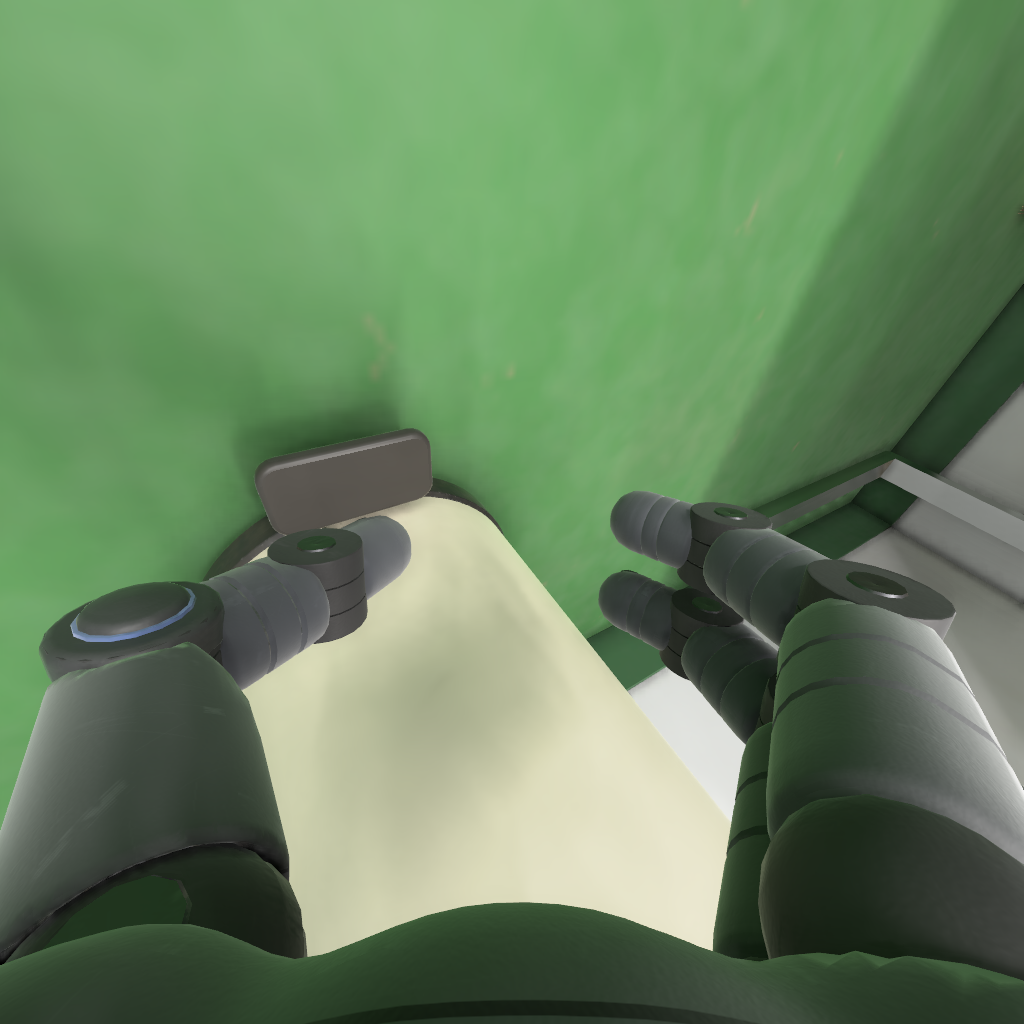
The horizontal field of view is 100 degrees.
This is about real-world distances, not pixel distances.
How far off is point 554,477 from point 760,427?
34.4 centimetres

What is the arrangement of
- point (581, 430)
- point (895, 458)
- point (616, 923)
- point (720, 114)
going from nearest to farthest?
point (616, 923) < point (720, 114) < point (581, 430) < point (895, 458)

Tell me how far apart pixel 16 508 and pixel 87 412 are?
6.2 centimetres

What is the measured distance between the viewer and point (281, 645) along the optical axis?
0.323 feet

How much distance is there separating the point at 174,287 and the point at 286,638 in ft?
0.599

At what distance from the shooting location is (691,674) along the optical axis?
12.3cm

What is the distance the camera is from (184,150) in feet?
0.543

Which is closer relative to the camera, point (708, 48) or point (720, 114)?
point (708, 48)

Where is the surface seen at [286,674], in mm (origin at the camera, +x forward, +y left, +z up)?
(204, 108, -78)

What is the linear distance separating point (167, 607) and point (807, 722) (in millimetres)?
107

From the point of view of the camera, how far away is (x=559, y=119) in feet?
0.742

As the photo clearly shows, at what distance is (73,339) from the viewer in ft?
0.594

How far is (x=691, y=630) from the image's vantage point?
0.126 meters

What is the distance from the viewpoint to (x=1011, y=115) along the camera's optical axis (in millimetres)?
438

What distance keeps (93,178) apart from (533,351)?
0.742ft

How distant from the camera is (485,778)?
164 mm

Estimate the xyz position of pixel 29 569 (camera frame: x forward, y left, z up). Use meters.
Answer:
(0.224, 0.253, -0.030)

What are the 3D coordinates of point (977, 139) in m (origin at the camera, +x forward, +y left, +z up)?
(0.433, -0.471, 0.377)

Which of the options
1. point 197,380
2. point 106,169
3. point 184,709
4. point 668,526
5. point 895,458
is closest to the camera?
point 184,709

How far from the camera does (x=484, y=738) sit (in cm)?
17.4

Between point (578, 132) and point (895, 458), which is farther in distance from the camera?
point (895, 458)

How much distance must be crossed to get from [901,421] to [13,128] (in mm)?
1247

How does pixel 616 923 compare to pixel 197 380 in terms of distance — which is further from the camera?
pixel 197 380
